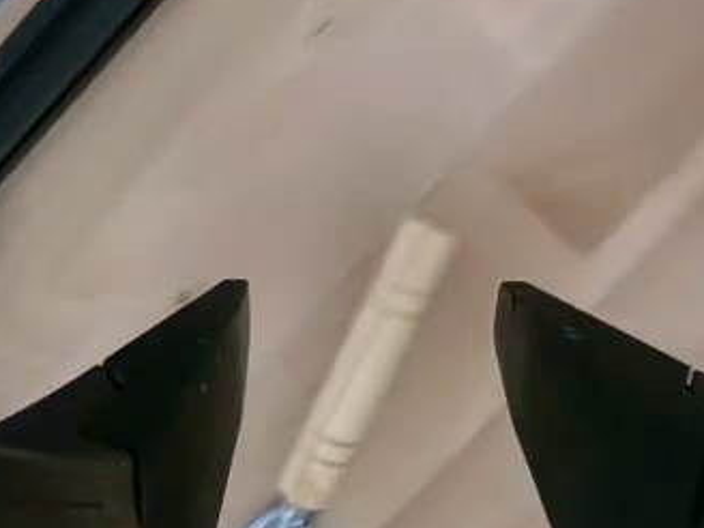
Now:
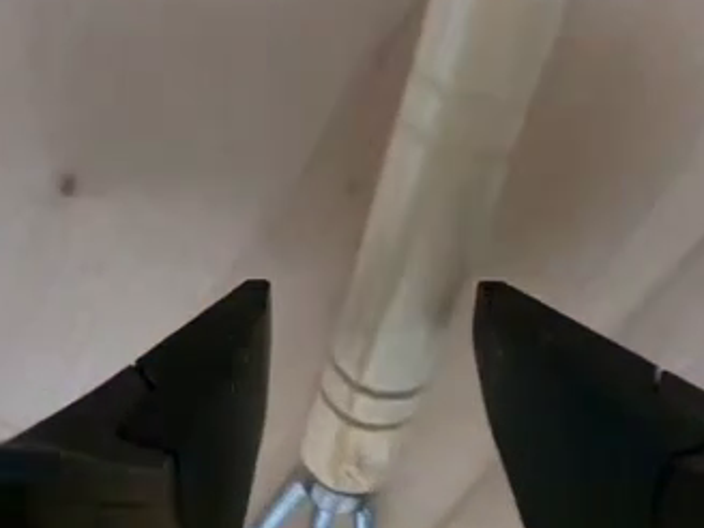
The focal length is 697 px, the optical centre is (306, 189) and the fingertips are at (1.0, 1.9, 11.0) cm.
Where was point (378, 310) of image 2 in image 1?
[340, 395]
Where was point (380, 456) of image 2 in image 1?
[327, 485]
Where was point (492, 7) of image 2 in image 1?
[417, 249]
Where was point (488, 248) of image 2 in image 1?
[403, 376]
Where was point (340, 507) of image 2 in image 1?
[294, 522]
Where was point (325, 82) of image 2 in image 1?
[328, 275]
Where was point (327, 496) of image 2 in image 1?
[288, 512]
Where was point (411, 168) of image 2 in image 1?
[368, 320]
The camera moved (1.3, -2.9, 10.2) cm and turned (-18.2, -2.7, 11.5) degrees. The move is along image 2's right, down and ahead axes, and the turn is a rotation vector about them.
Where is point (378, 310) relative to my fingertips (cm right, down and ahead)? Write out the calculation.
Same point in image 1: (340, 395)
Lens distortion: small
Without the rotation = (340, 395) rotated by (18.2, 2.7, -11.5) degrees = (388, 156)
Parallax in y = 156 - 310 = -154 px
Pixels from centre = 156 - 189 = -33 px
Depth = (focal length × move down - pixels from centre × move ahead) / parallax = (697 × (-2.9) - (-33) × 10.2) / (-154) = (-2021.3 - (-336.6)) / (-154) = -1684.7 / (-154) = 10.9 cm
Right of the camera = (x - centre x) × depth / focal length = (378 - 306) × 10.9 / 697 = 1.1 cm
Down from the camera = (y - centre y) × depth / focal length = (310 - 189) × 10.9 / 697 = 1.9 cm
Offset = (right, down, depth) - fingertips = (1.1, 1.9, 10.9) - (1.0, 1.9, 11.0) = (0.1, 0.0, -0.1) cm
Between the fingers? yes
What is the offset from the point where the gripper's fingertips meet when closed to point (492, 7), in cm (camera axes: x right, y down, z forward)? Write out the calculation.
Same point in image 1: (417, 249)
Lens distortion: small
Without the rotation = (417, 249) rotated by (18.2, 2.7, -11.5) degrees = (442, -3)
Parallax in x = 442 - 492 = -50 px
Pixels from centre = 442 - 306 = 136 px
Depth = (focal length × move right - pixels from centre × move ahead) / parallax = (697 × 1.3 - 136 × 10.2) / (-50) = (906.1 - 1387.2) / (-50) = -481.1 / (-50) = 9.6 cm
Right of the camera = (x - centre x) × depth / focal length = (492 - 306) × 9.6 / 697 = 2.6 cm
Down from the camera = (y - centre y) × depth / focal length = (7 - 189) × 9.6 / 697 = -2.5 cm
Offset = (right, down, depth) - fingertips = (2.6, -2.5, 9.6) - (1.0, 1.9, 11.0) = (1.6, -4.4, -1.4) cm
Between the fingers? no
